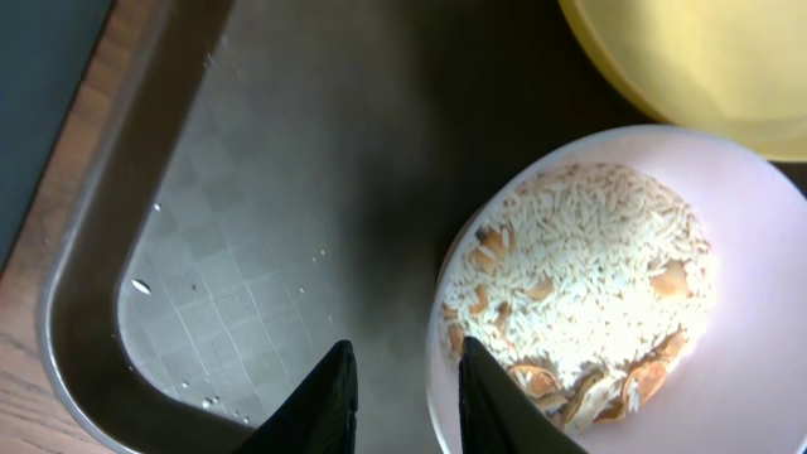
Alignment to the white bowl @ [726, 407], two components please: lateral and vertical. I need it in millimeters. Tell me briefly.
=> I'd say 110 mm right and 42 mm down.
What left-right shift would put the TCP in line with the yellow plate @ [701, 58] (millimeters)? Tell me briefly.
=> Approximately 110 mm right.
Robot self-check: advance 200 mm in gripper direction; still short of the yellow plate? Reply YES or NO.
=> NO.
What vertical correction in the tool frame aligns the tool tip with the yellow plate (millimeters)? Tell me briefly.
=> Estimate: 65 mm up.
